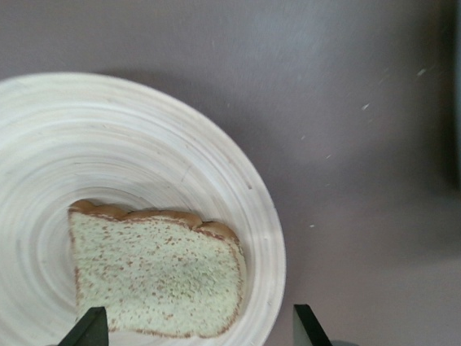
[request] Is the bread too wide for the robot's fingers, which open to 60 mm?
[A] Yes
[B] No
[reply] A
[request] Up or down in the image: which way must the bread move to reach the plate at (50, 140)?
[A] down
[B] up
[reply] B
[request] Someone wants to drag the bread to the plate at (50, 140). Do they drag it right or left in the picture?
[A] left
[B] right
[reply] A
